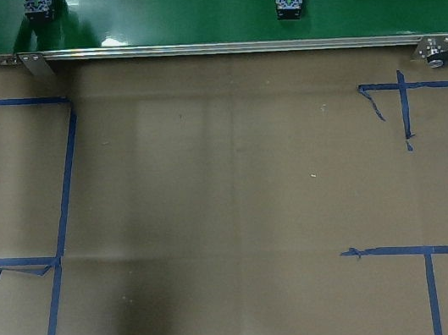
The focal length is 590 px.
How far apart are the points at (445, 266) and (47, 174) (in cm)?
55.7
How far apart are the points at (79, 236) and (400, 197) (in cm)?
44.1
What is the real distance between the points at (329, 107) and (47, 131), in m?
0.417
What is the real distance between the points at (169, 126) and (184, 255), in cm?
18.9
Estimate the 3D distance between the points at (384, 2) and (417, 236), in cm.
33.4
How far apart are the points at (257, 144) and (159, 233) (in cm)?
18.6
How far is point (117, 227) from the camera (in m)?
0.806
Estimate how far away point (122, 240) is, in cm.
80.2
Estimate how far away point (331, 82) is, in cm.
88.3
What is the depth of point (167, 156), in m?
0.849
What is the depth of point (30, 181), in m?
0.847
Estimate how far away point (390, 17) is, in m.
0.844
